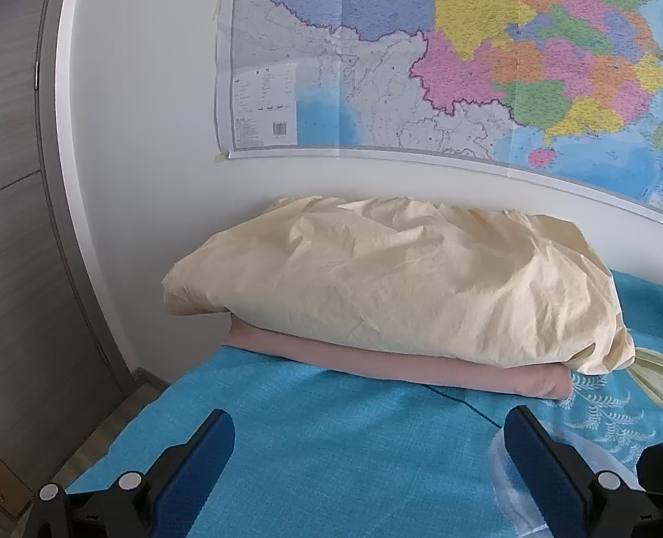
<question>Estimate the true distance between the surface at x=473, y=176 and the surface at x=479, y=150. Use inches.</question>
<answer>Approximately 1.5 inches</answer>
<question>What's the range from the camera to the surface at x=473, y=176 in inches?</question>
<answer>Approximately 16.4 inches</answer>
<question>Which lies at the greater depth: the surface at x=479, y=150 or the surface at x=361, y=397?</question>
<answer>The surface at x=479, y=150</answer>
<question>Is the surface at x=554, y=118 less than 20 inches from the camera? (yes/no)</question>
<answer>Yes</answer>
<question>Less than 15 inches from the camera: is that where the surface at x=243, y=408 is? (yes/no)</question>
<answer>Yes</answer>
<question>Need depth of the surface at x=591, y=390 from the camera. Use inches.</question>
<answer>Approximately 8.8 inches</answer>
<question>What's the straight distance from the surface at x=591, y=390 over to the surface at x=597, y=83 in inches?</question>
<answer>Approximately 14.9 inches</answer>
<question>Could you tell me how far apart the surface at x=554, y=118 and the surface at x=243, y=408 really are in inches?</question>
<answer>Approximately 18.8 inches</answer>
